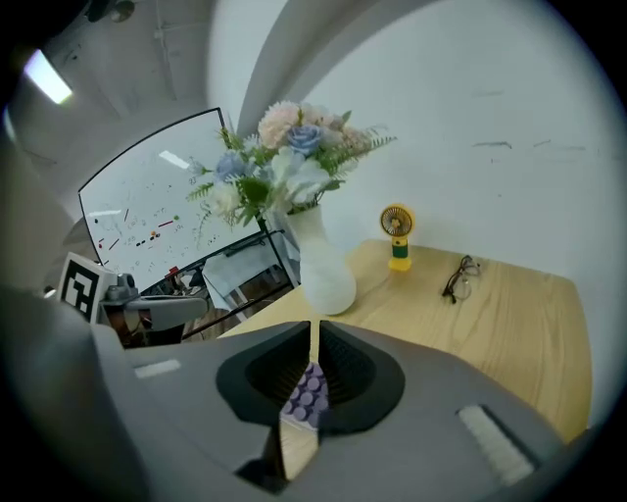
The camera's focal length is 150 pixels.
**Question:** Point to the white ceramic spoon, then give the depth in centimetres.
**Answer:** not visible

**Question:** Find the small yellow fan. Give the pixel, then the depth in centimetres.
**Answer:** column 398, row 235, 30 centimeters

